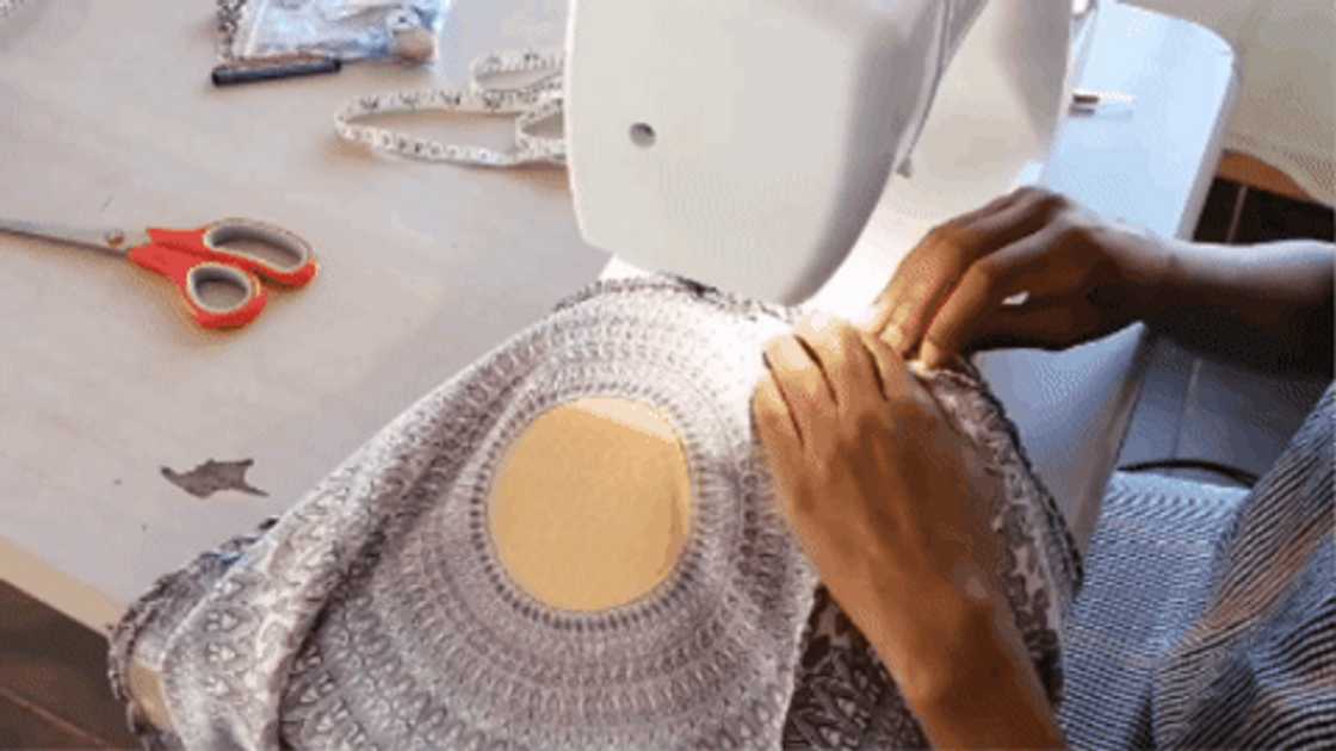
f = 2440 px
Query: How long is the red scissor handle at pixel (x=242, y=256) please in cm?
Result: 11
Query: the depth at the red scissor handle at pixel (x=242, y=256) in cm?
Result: 161
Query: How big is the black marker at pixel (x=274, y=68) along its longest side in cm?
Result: 9
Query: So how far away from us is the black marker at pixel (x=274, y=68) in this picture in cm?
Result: 176
